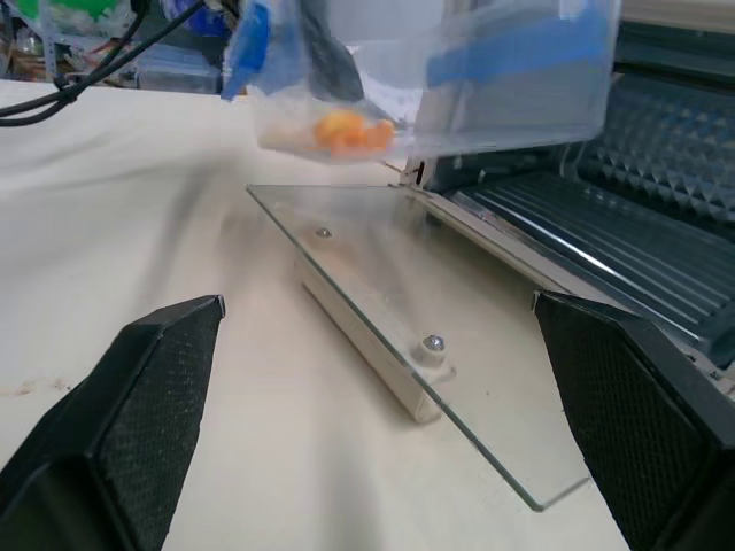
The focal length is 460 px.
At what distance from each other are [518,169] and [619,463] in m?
0.386

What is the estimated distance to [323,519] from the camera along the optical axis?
6.12 inches

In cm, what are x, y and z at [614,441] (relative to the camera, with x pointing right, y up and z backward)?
(4.1, -2.7, -7.2)

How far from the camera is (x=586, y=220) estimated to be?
36.3cm

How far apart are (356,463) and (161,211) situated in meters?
0.251

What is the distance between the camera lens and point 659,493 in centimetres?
6.3

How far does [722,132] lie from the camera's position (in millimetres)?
348

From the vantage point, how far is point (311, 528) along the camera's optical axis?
152mm

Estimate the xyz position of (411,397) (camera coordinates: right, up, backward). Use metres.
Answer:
(0.022, -0.054, -0.200)

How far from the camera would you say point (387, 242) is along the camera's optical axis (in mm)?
318

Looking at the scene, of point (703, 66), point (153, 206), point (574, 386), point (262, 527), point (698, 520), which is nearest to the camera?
point (698, 520)

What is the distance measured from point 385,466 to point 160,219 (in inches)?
9.70

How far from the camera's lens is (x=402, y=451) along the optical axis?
183 mm

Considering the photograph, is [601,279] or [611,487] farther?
[601,279]

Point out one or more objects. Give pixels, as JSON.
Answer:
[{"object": "door", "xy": [378, 265]}, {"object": "wire rack", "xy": [643, 265]}]

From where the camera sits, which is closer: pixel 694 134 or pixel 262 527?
pixel 262 527

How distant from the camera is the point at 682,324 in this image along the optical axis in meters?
0.244

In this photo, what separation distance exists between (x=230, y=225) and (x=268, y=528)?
23.1 centimetres
